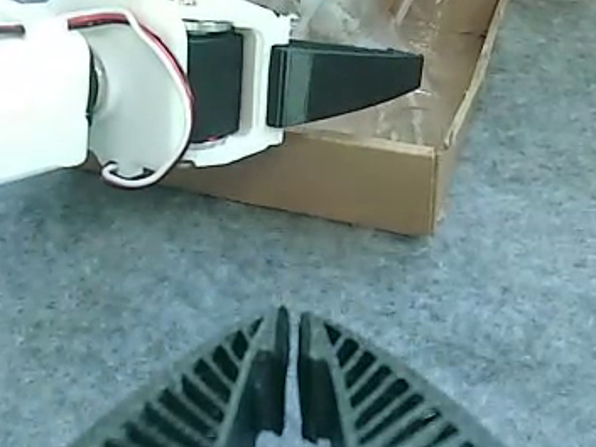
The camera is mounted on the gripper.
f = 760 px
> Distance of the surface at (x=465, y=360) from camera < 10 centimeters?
No.
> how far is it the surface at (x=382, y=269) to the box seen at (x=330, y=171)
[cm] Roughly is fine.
4 centimeters.
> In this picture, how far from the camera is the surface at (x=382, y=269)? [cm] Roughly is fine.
26 centimeters.
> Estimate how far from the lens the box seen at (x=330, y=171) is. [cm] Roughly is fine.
26 centimeters.
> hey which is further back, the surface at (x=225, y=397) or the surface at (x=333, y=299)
The surface at (x=333, y=299).
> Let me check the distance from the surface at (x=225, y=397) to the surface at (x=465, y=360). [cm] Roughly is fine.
13 centimeters.
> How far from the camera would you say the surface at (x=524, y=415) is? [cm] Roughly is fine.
22 centimeters.
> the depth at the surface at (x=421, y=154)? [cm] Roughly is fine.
24 centimeters.
